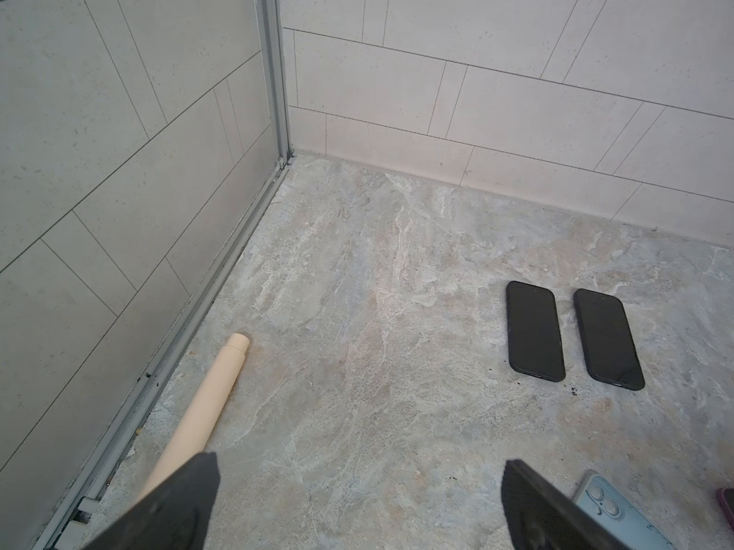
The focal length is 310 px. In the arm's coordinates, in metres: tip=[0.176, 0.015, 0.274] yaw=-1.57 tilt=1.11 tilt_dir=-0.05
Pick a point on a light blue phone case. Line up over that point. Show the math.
Light blue phone case: at (597, 499)
Going straight down, the gripper lands at: (330, 520)
Gap right in the picture ≈ 0.301 m
Gap up in the picture ≈ 0.015 m
Picture right, in the arm's axes = (cos(yaw), sin(yaw)) = (cos(-1.57), sin(-1.57)) = (0.001, -1.000)
Picture up, in the arm's axes = (-sin(yaw), cos(yaw)) = (1.000, 0.001)
Move = gap right × picture right + gap up × picture up = 0.301 × (0.001, -1.000) + 0.015 × (1.000, 0.001) = (0.015, -0.301) m
New position = tip + move = (0.176, 0.015) + (0.015, -0.301) = (0.191, -0.286) m
Length of the move = √(0.015² + (-0.301)²) = 0.301 m
Lined up to begin with (within 0.02 m)? 0.301 ≥ 0.02, so no
